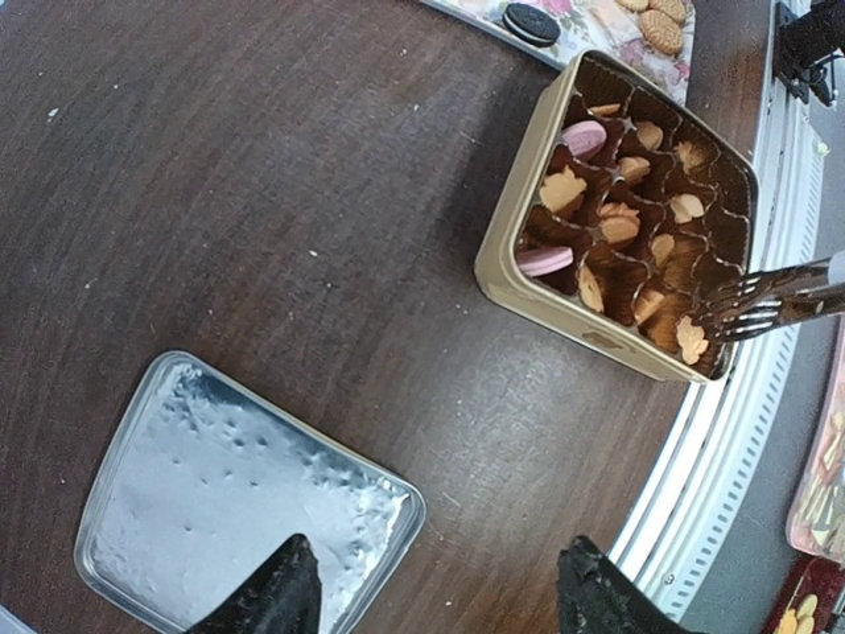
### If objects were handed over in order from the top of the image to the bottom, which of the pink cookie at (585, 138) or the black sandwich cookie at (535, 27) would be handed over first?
the black sandwich cookie

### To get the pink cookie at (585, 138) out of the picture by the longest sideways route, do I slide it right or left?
left

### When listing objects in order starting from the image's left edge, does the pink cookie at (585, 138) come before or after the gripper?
after

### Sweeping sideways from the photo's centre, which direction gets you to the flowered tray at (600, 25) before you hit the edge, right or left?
right

